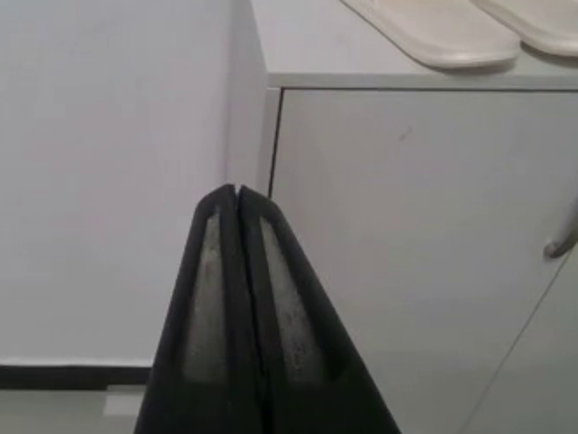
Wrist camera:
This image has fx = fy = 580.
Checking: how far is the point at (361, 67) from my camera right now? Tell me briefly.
About 33.6 cm from the camera.
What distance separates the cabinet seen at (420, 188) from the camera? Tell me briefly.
About 39.5 cm from the camera.
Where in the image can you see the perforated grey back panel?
This photo doesn't show any perforated grey back panel.
